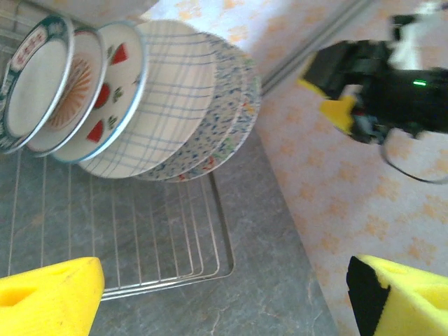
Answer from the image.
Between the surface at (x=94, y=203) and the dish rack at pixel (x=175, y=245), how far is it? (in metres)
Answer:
~0.147 metres
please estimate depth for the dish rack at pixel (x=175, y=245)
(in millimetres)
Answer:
~469 millimetres
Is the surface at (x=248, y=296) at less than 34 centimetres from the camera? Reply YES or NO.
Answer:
NO
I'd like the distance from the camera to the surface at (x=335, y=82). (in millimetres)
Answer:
~277 millimetres
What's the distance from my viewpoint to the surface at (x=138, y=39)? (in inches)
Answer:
~13.7 inches
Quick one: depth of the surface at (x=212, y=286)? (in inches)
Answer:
~18.8 inches
